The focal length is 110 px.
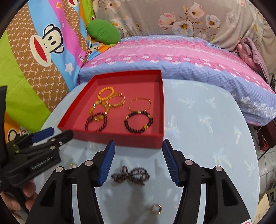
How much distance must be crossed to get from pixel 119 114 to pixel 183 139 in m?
0.163

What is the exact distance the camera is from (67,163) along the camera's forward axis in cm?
18.8

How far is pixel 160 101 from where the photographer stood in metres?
0.274

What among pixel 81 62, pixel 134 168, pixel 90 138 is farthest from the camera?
pixel 81 62

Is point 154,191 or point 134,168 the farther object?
point 134,168

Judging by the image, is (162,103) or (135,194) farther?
(162,103)

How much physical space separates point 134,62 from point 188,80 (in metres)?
0.233

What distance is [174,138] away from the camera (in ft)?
0.667

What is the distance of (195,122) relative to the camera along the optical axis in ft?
0.722

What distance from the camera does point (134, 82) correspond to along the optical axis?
355 millimetres

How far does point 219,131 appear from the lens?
0.193 metres

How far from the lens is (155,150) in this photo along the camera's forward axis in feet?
0.636

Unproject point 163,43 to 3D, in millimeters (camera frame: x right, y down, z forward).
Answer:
(192, -555, 660)

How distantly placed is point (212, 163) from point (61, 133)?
0.266 m

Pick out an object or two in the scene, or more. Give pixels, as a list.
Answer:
- small gold ring [72,165]
- tangled dark bead strand [130,175]

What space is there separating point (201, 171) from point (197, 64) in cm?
45.4

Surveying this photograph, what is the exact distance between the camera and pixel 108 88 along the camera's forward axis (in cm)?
35.1

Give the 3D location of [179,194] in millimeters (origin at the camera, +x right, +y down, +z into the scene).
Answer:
(68, 130, 131)
